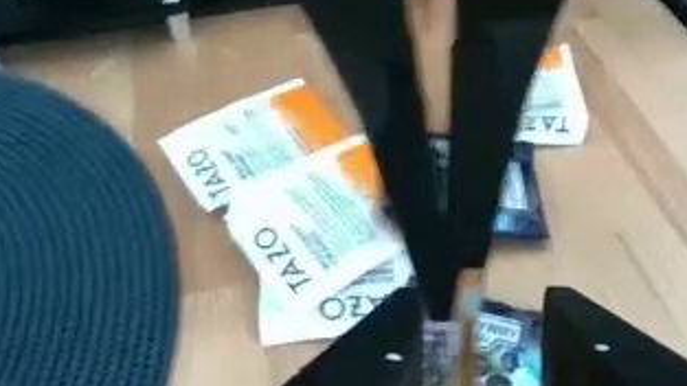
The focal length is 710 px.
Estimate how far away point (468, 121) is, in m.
0.118
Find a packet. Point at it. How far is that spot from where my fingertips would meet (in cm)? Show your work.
Where the fingertips would meet: at (482, 320), depth ≈ 11.0 cm
Packet: at (262, 132), depth ≈ 35.6 cm
Ahead = object depth - fingertip depth = 35.6 - 11.0 = 24.6 cm
Right of the fingertips ≈ -8.7 cm
Down from the fingertips ≈ -5.1 cm
Straight-line distance = √(ahead² + right² + down²) = √(24.6² + (-8.7)² + (-5.1)²) = 26.6 cm
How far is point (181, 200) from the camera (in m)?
0.331
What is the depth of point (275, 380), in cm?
27.0
